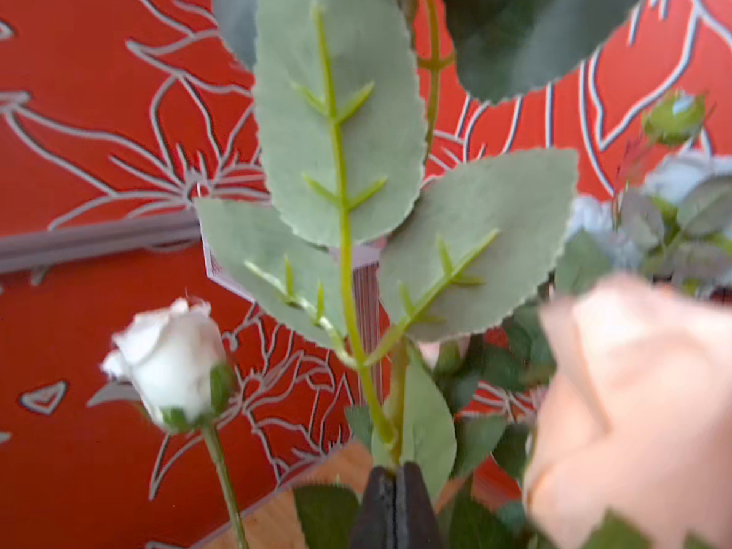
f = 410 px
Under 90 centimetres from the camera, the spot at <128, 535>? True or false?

true

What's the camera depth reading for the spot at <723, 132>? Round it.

36 centimetres, roughly.

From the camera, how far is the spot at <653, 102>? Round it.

Its depth is about 40 centimetres.

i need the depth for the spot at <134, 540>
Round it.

Estimated at 62 centimetres.

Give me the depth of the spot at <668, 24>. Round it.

Maybe 37 centimetres.

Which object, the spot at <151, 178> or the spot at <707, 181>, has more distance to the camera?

Looks like the spot at <151, 178>.

